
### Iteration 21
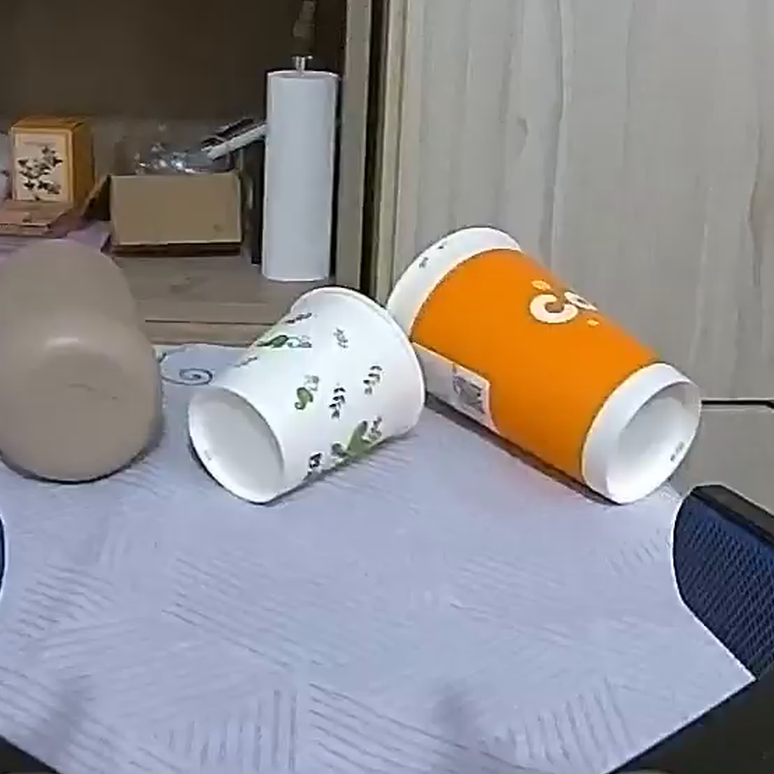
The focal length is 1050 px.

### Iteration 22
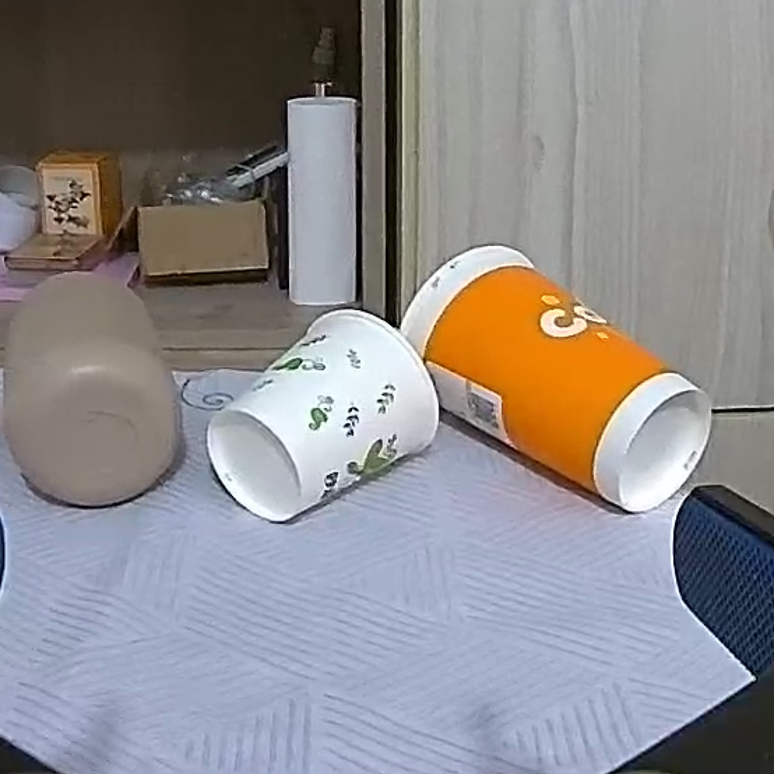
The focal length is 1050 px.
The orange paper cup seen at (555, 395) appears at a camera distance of 433 millimetres.
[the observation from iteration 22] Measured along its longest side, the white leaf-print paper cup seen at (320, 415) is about 100 millimetres.
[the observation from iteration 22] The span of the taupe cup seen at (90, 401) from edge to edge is 74 millimetres.
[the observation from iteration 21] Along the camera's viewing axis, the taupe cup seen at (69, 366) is 394 millimetres out.
